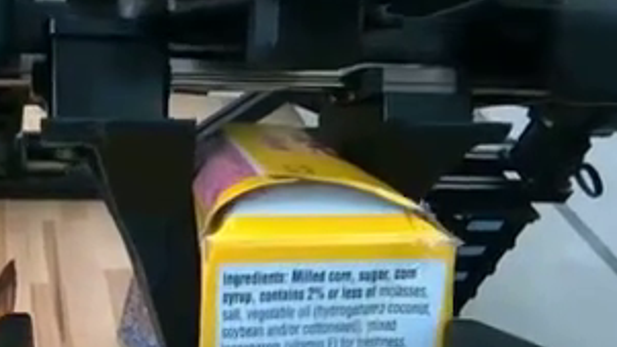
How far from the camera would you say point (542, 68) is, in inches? 6.3 in.
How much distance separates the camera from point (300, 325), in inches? 4.2 in.
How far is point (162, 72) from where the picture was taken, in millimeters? 132 mm.
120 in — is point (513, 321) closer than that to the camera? Yes.
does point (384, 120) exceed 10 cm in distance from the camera Yes.
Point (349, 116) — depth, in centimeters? 16.6 cm.
